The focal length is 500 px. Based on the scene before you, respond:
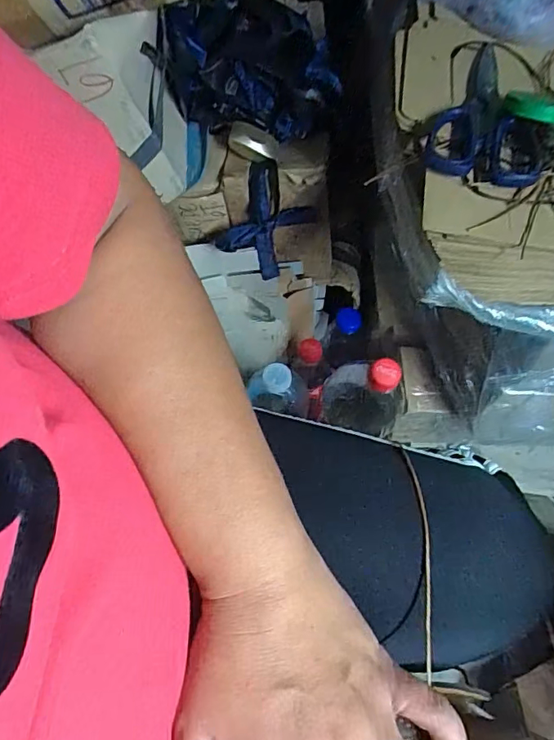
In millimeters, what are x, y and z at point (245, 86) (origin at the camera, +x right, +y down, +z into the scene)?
(-32, -282, 493)

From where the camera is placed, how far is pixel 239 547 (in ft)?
0.725

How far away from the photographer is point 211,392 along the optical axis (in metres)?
0.236

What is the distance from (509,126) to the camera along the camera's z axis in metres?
0.380

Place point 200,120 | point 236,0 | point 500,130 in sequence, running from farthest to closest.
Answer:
point 200,120 → point 236,0 → point 500,130

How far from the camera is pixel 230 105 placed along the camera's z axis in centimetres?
51.3

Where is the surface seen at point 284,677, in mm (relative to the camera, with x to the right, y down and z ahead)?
(3, 130, 209)

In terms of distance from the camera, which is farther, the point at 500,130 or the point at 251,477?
the point at 500,130

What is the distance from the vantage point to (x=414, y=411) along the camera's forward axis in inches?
22.02

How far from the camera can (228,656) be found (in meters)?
0.213

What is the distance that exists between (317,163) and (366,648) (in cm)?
41.9

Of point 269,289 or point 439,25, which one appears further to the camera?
point 269,289

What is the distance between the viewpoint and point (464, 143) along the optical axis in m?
0.376

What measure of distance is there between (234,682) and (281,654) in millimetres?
22

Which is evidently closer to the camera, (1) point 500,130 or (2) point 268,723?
(2) point 268,723

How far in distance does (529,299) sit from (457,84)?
0.696 ft

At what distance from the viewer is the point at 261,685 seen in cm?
20.7

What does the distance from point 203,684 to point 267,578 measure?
5.1cm

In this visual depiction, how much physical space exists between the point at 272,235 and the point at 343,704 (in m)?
0.440

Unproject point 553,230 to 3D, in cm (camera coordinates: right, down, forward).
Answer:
(19.5, -9.9, 35.1)

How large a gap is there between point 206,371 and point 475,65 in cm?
39.9

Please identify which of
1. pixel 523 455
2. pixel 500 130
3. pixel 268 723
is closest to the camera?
pixel 268 723

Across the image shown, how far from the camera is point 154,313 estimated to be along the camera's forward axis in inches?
9.08
